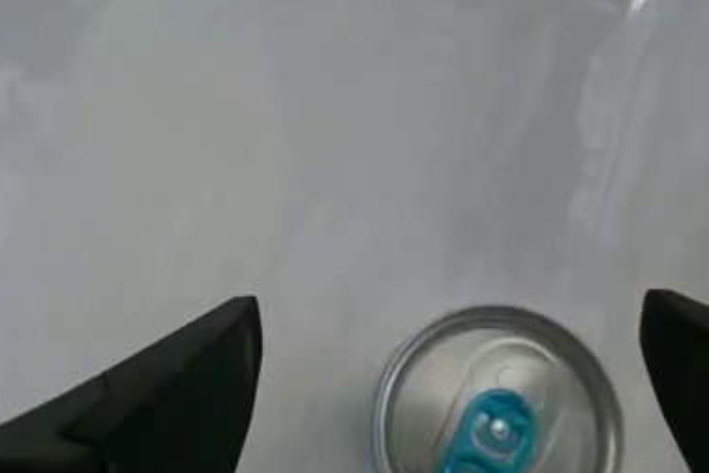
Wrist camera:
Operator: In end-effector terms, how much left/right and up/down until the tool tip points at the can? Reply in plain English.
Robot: Approximately 1.1 cm to the right and 2.3 cm down.
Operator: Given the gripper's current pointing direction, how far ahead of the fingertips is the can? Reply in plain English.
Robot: Still 0.9 cm.
